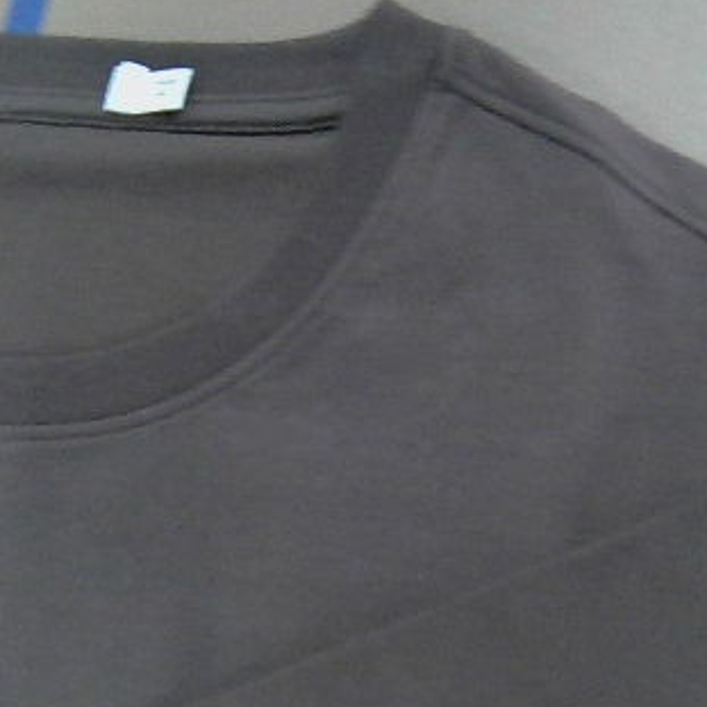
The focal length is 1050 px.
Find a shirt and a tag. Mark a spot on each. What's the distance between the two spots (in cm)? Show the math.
Shirt: pixel (308, 535), depth ~ 23.3 cm
Tag: pixel (137, 92), depth ~ 25.5 cm
Difference across the image ~ 11.5 cm
Depth difference = 25.5 - 23.3 = 2.2 cm
Distance = sqrt(difference across the image**2 + depth difference**2) = sqrt(11.5**2 + 2.2**2) = 11.7 cm
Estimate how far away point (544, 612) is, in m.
0.22
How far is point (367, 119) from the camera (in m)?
0.25
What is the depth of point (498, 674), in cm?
22.1
